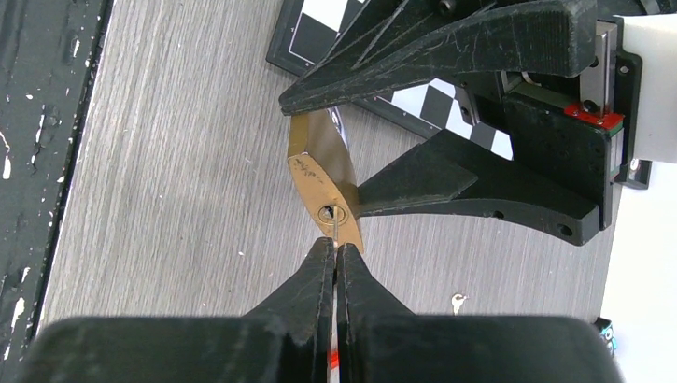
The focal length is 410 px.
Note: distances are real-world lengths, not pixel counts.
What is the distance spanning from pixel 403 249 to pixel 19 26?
35.6cm

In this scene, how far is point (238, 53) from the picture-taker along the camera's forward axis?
33.0 centimetres

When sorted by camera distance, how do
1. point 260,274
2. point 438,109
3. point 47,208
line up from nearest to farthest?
point 47,208 → point 260,274 → point 438,109

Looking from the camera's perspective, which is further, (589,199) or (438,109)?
(438,109)

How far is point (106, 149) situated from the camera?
288 mm

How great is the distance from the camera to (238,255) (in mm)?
336

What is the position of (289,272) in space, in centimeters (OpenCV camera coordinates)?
(-4.3, 7.2, 35.9)

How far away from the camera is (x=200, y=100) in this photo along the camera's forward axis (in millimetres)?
318

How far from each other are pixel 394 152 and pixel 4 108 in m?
0.308

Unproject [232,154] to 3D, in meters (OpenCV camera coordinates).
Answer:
(-0.086, -0.030, 0.331)

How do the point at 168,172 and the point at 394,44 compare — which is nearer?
the point at 394,44

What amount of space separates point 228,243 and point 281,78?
0.147m

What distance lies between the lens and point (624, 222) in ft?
2.059

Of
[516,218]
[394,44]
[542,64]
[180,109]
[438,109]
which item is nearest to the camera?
[542,64]

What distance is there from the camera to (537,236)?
524 mm

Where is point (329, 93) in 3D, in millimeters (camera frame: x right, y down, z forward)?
(-4, -40, 169)

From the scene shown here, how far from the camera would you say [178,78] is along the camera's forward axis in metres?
0.310

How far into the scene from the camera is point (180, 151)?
12.28 inches

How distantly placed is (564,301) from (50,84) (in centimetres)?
63.1

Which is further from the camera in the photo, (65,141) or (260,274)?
(260,274)

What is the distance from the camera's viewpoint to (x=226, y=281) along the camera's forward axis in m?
0.332

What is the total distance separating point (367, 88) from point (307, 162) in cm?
3.8

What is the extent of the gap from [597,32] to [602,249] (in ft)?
1.930
